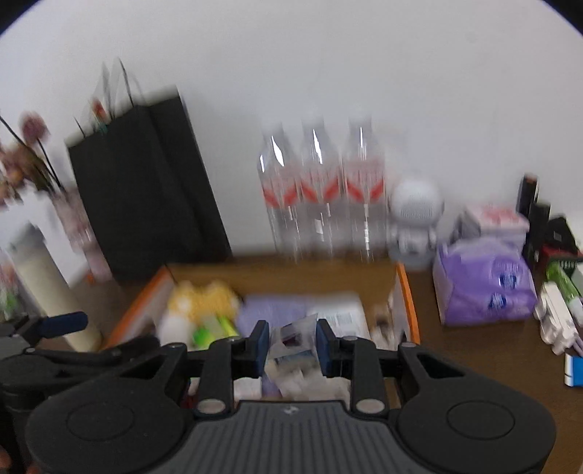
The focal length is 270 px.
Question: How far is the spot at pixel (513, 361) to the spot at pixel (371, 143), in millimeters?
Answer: 335

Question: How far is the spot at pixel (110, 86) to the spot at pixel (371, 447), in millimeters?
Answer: 632

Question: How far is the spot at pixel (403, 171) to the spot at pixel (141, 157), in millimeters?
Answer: 395

